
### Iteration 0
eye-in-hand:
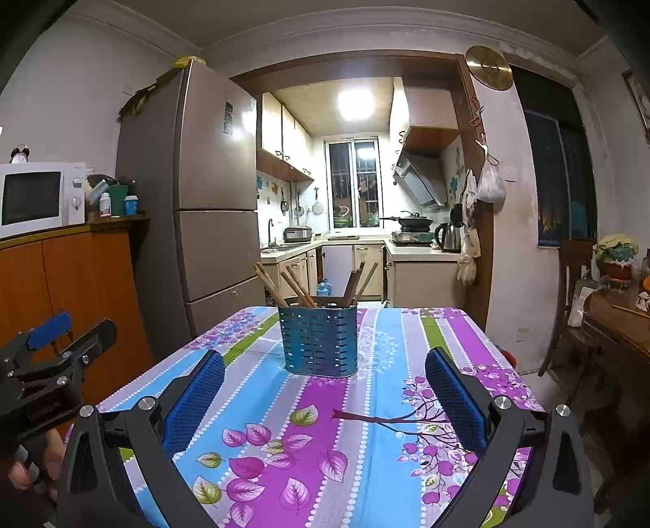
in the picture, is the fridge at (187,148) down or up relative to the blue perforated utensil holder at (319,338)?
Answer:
up
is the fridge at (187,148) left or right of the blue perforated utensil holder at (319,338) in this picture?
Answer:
left
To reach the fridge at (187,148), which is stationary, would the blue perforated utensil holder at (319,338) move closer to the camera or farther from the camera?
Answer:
farther

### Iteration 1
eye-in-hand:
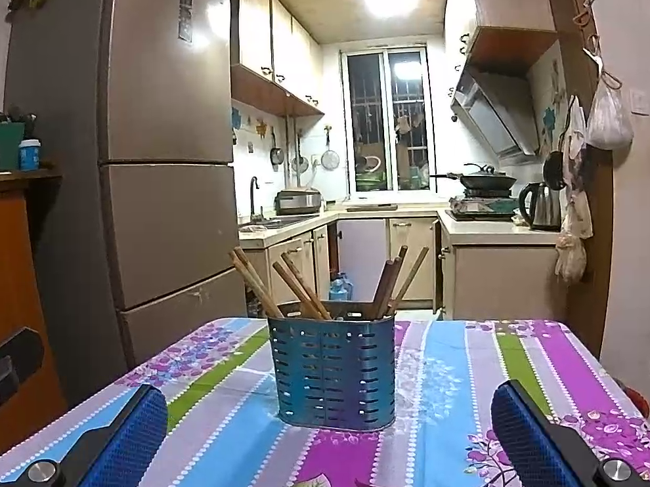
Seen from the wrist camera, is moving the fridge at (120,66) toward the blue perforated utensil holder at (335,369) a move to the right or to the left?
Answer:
right
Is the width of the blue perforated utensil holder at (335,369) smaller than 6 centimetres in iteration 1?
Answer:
Nope
